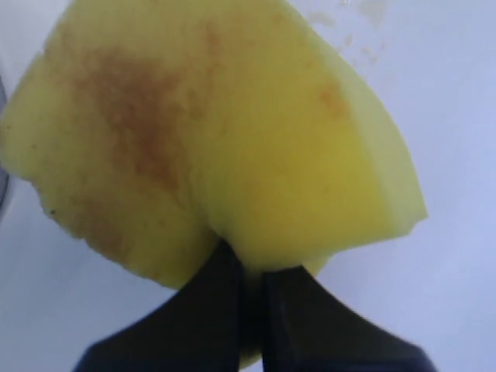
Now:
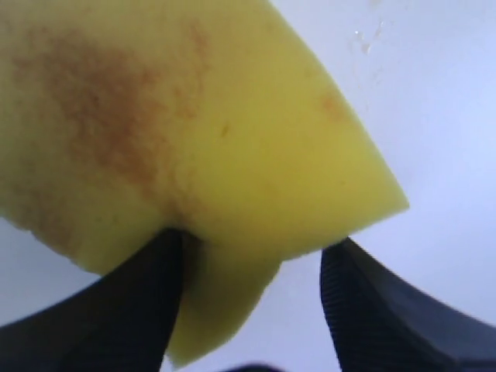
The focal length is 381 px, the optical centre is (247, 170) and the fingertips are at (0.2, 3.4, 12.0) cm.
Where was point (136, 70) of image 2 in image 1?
[162, 77]
